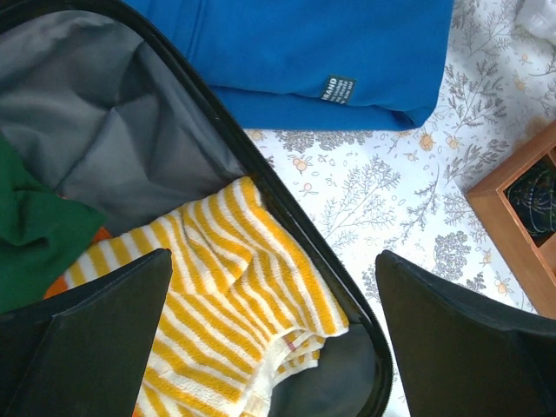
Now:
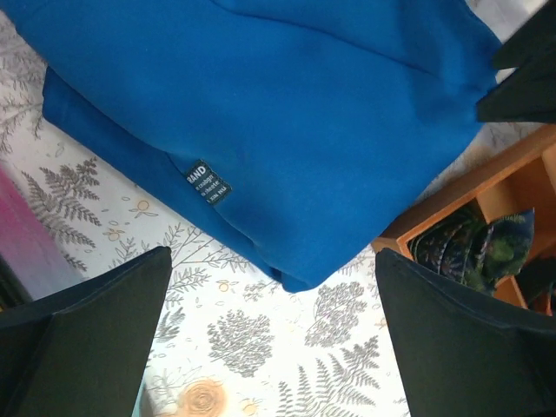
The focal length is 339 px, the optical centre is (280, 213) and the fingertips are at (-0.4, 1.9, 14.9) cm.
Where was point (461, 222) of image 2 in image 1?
[540, 173]
